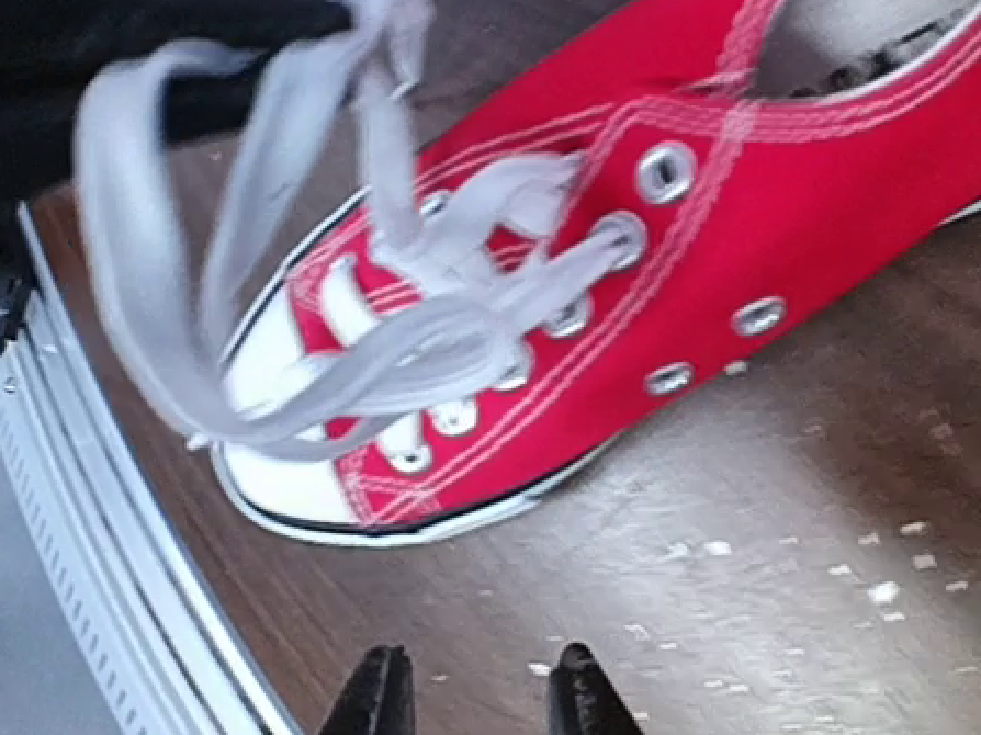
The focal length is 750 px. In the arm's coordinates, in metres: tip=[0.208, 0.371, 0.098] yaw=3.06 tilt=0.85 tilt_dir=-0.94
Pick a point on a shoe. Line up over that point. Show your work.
Shoe: at (646, 205)
Spot straight below the gripper: (696, 565)
Gap right in the picture ≈ 0.013 m (measured parallel to the ground, though from here the point appears left of the landing spot)
Gap up in the picture ≈ 0.070 m
Picture right, in the arm's axes = (cos(yaw), sin(yaw)) = (cos(3.06), sin(3.06)) = (-0.997, 0.082)
Picture up, in the arm's axes = (-sin(yaw), cos(yaw)) = (-0.082, -0.997)
Move = gap right · picture right + gap up · picture up = 0.013 · (-0.997, 0.082) + 0.070 · (-0.082, -0.997) = (-0.019, -0.069) m
Goal = tip + move = (0.208, 0.371) + (-0.019, -0.069) = (0.189, 0.302) m
Distance to move = √((-0.019)² + (-0.069)²) = 0.072 m
Lined up before moving (within 0.02 m)? 0.072 ≥ 0.02, so no
